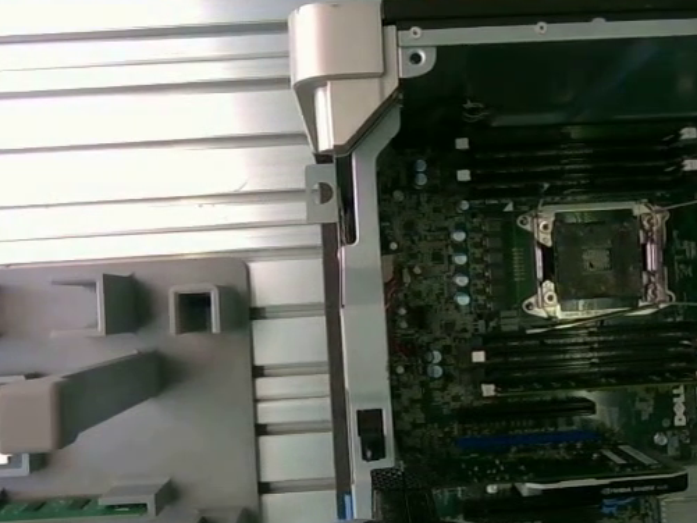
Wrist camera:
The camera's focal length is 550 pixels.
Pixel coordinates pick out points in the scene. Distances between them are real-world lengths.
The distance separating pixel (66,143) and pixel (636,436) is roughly 43.5 cm.
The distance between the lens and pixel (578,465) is 29.9 cm.
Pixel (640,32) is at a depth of 21.4 cm.
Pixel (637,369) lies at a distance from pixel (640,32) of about 22.5 cm.
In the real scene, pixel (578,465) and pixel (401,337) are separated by 12.7 cm, point to point.
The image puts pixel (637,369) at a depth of 35.2 cm.
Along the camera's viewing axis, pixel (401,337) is 35.5 cm out.
